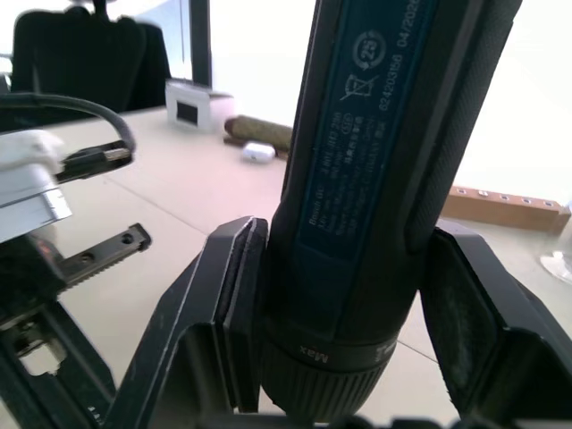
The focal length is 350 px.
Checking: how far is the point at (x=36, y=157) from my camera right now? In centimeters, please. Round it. 10
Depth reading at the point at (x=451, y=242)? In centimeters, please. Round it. 7
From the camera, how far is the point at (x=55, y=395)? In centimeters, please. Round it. 12
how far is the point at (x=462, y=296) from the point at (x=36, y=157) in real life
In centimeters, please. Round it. 11
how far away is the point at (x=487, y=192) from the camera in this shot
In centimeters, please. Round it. 49
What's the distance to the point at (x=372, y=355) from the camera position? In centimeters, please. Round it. 8
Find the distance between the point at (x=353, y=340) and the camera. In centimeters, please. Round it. 8
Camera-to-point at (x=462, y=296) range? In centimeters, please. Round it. 7
